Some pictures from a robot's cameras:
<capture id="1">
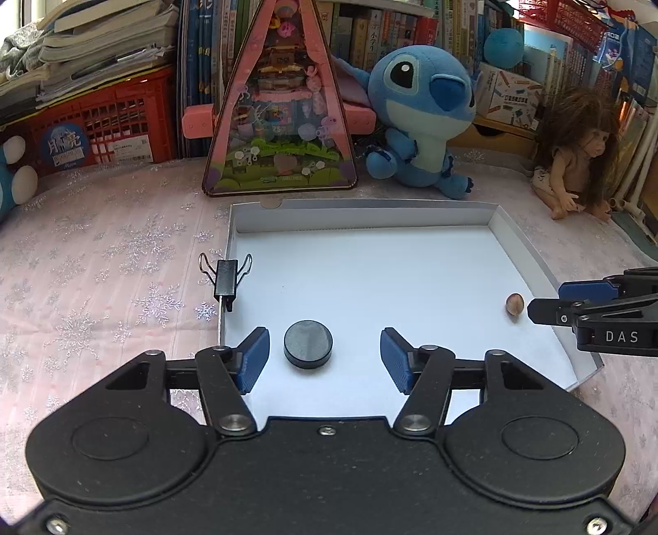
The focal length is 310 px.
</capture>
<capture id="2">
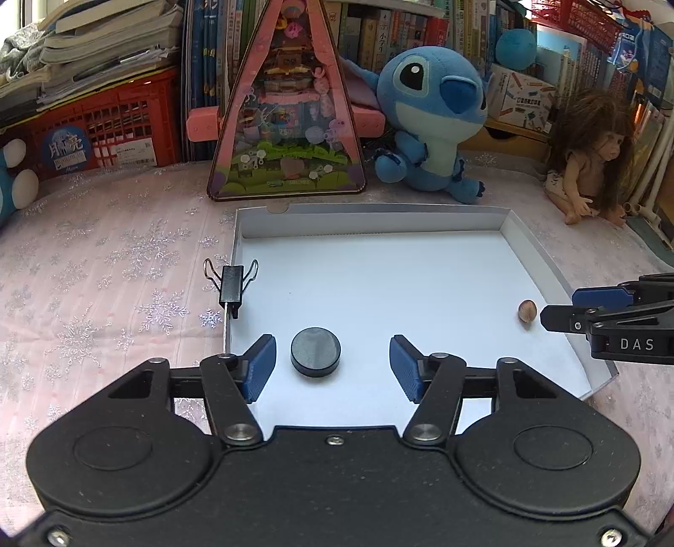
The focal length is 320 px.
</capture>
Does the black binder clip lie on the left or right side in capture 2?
left
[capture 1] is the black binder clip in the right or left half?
left
